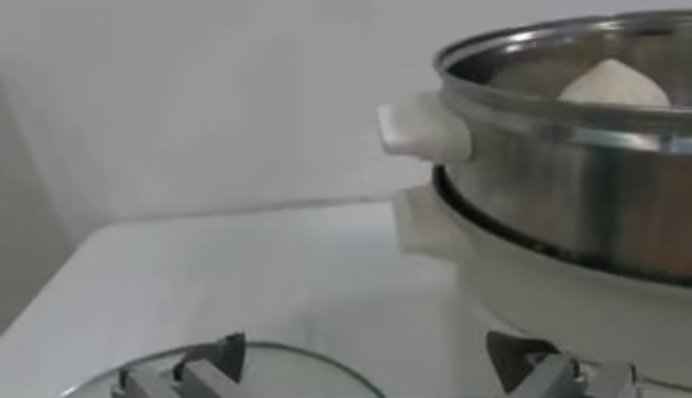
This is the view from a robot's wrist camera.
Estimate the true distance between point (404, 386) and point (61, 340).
roughly 30 cm
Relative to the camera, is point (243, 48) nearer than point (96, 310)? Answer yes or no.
no
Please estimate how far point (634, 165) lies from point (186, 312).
roughly 41 cm
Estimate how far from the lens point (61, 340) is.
roughly 52 cm
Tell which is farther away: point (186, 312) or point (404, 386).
point (186, 312)
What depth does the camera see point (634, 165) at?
roughly 24 cm
